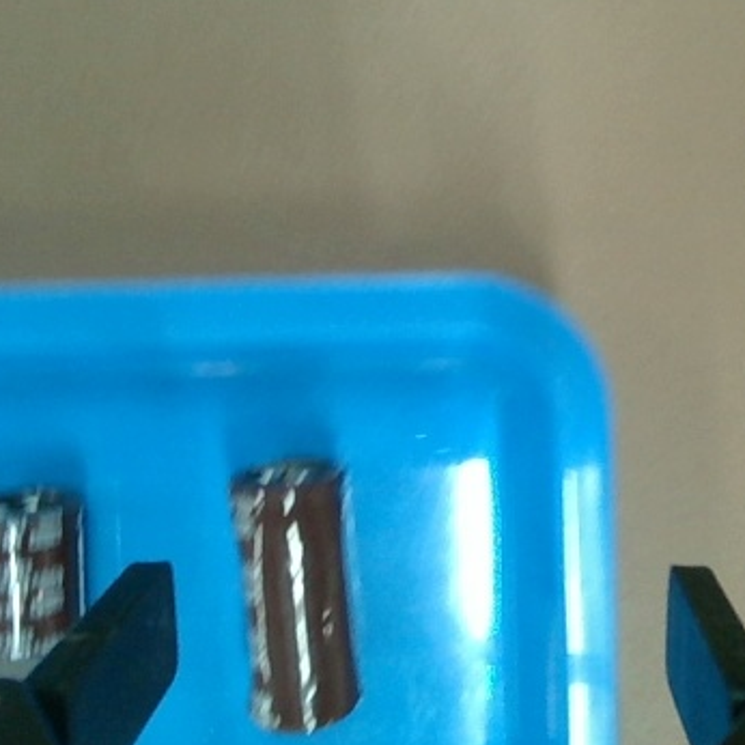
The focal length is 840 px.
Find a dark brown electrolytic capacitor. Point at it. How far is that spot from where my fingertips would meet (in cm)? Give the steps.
Where the fingertips would meet: at (421, 611), depth ≈ 16.4 cm
Dark brown electrolytic capacitor: at (16, 543), depth ≈ 19.4 cm
Forward = object depth - fingertip depth = 19.4 - 16.4 = 3.0 cm
Right of the fingertips ≈ -9.7 cm
Down from the fingertips ≈ -0.4 cm
Distance = √(forward² + right² + down²) = √(3.0² + (-9.7)² + (-0.4)²) = 10.2 cm
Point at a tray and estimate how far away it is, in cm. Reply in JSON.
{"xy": [455, 399], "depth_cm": 23.1}
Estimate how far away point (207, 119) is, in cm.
22.2
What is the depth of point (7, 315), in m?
0.187
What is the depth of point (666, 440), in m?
0.241
